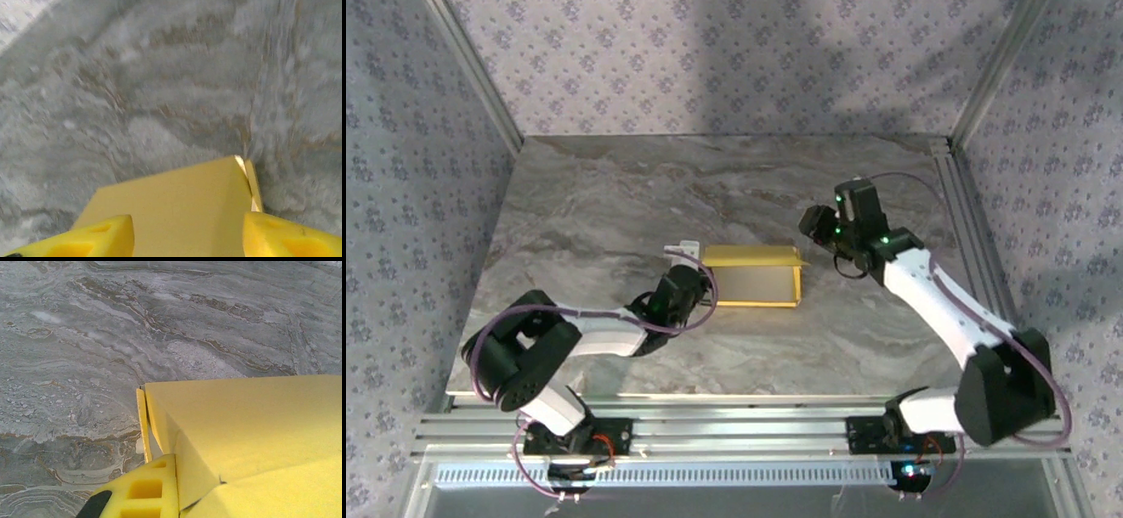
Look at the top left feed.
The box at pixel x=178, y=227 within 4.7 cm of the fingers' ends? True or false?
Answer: False.
